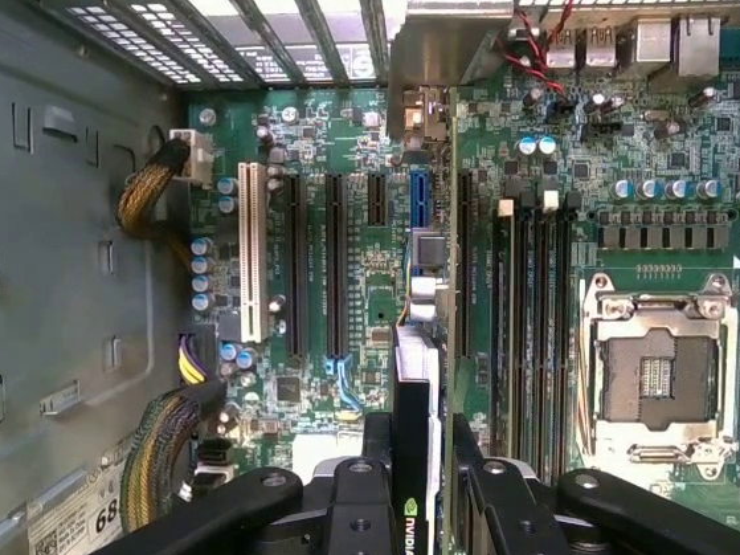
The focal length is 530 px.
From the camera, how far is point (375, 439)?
14.0cm

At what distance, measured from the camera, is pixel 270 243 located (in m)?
0.26

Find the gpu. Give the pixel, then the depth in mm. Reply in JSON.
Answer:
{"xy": [415, 395], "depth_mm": 136}

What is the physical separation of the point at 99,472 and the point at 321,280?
123 millimetres

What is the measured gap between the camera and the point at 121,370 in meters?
0.22

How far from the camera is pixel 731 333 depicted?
247 millimetres

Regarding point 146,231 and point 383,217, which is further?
point 383,217

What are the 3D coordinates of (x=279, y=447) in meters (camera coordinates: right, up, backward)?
(-0.046, -0.087, -0.269)

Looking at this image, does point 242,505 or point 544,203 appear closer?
point 242,505

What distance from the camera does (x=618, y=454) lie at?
0.26 meters

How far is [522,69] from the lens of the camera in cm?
24.1

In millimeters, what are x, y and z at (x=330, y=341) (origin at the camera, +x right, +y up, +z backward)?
(-19, -31, -259)

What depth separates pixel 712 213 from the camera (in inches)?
9.60

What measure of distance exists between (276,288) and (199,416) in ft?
0.26

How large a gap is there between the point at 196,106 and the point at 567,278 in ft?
0.66

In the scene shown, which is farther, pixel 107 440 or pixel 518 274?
pixel 518 274

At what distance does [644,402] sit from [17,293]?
26.5 cm

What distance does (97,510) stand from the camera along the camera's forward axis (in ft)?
0.67
